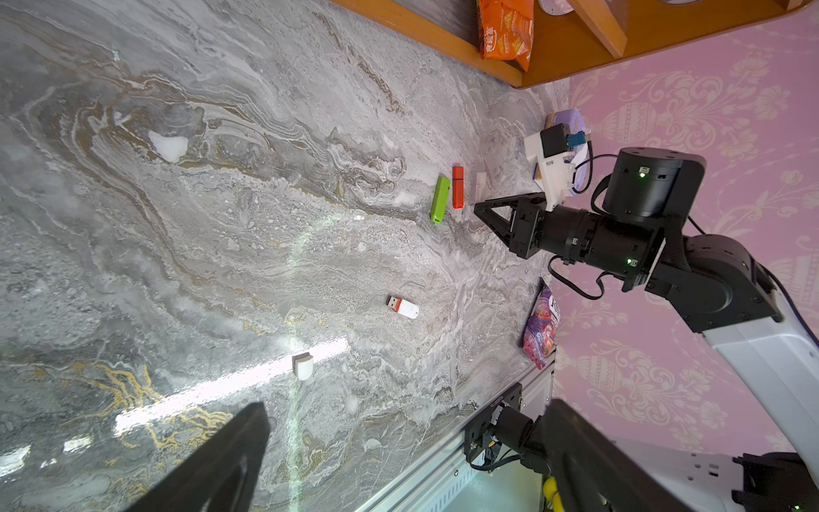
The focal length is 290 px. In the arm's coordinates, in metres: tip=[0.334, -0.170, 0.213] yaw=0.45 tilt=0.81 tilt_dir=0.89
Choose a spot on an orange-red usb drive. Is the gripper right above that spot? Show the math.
Orange-red usb drive: pixel (456, 169)
Spot straight below the gripper: (241, 288)
Offset right in the image ≈ 0.277 m
Offset up in the image ≈ 0.108 m
Image right, in the arm's axes = (cos(yaw), sin(yaw)) = (cos(0.45), sin(0.45)) = (0.900, 0.435)
Image up, in the arm's axes = (-sin(yaw), cos(yaw)) = (-0.435, 0.900)
Move = offset right × image right + offset up × image up = 0.277 × (0.900, 0.435) + 0.108 × (-0.435, 0.900) = (0.202, 0.218) m
Target = tip + move = (0.334, -0.170) + (0.202, 0.218) = (0.536, 0.048) m
Distance to move = √(0.202² + 0.218²) = 0.297 m
Lined up (within 0.02 m)? 0.297 ≥ 0.02, so no
